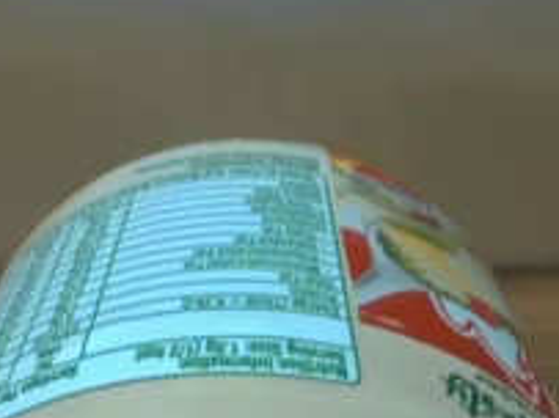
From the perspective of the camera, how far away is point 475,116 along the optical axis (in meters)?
0.246

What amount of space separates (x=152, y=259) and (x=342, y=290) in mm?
18

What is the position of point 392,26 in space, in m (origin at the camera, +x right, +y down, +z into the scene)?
(0.027, -0.043, 0.214)

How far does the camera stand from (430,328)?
0.263 feet

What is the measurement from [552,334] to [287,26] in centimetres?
16.2

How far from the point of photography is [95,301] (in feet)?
0.260

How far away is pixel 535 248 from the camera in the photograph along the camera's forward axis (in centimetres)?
31.3

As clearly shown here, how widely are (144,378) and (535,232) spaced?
25.4 centimetres

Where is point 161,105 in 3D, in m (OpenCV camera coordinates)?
(-0.032, -0.028, 0.238)

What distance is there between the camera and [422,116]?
245mm

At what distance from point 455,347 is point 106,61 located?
0.527 ft

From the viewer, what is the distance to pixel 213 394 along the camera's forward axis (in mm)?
66

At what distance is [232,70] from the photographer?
0.742ft

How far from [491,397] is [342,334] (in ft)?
0.046

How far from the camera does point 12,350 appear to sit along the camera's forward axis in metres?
0.079

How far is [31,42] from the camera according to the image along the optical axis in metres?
0.213

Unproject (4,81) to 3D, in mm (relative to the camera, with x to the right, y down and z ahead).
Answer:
(-71, -33, 226)
